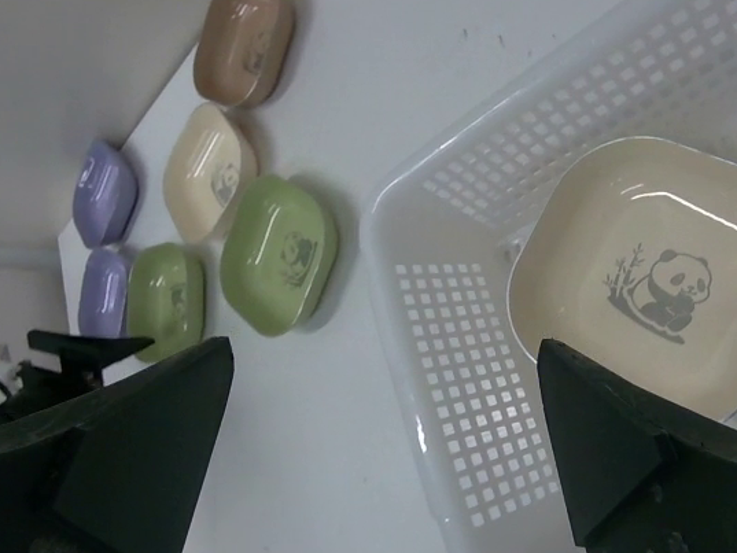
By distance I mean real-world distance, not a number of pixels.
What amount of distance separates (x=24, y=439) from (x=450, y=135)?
26.7 cm

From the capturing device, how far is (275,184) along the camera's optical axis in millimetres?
541

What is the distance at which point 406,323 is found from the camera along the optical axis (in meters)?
0.330

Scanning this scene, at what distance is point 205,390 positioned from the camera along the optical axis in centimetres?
13.2

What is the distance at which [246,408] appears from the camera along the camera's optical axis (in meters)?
0.586

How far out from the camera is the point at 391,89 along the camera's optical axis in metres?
0.480

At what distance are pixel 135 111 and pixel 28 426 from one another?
2.675 feet

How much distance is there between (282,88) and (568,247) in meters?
0.384

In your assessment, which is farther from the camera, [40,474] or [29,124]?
[29,124]

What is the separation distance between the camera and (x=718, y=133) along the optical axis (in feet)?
0.981

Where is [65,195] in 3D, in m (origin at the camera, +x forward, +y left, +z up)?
(0.917, 0.499, 0.133)

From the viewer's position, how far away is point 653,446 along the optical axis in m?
0.077

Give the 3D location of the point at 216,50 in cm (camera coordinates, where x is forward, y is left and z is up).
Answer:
(65.2, 18.0, 26.9)

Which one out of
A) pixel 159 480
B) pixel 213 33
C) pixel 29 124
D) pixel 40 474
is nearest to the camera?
pixel 40 474

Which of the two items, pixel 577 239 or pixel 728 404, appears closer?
pixel 728 404

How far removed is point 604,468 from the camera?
9.7 centimetres

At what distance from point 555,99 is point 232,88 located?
460 millimetres

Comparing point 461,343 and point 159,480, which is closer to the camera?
point 159,480

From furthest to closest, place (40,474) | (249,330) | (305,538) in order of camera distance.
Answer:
(249,330) > (305,538) > (40,474)

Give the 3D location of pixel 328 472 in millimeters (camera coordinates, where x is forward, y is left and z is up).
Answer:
(498, 36, -181)

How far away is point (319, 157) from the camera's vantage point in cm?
53.8

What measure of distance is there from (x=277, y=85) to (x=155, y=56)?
0.800ft

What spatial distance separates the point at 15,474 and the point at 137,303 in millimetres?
696
